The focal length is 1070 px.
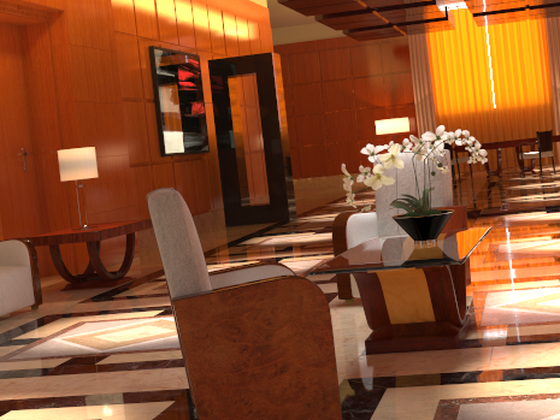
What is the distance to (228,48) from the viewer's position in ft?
57.7

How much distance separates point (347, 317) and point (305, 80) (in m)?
21.0

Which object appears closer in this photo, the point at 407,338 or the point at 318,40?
the point at 407,338

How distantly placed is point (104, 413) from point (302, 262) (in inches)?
207

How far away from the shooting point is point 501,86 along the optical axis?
26.0m

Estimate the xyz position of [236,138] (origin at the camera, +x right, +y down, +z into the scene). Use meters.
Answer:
(-0.64, -1.06, 15.92)

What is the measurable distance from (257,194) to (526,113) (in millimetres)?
10008

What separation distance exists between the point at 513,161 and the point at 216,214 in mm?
11990

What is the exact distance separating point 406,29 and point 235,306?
744 inches

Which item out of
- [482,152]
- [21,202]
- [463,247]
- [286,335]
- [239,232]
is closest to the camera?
[286,335]

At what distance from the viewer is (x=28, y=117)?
11234 mm

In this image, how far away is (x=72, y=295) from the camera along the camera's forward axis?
30.7 ft

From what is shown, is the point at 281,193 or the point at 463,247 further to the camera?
the point at 281,193

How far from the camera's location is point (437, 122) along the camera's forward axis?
2645 centimetres

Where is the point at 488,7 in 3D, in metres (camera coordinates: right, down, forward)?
(3.89, -3.77, 19.66)

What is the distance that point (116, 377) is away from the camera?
5.52 m

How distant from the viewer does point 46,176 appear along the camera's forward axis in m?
11.3

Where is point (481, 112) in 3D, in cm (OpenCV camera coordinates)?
(499, -242, 2625)

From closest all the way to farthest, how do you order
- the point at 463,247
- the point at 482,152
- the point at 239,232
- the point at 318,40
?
the point at 463,247 < the point at 482,152 < the point at 239,232 < the point at 318,40

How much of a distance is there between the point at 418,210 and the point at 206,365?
202cm

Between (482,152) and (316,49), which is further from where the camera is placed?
(316,49)

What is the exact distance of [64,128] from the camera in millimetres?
11190

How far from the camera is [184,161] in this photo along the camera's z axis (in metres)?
14.9
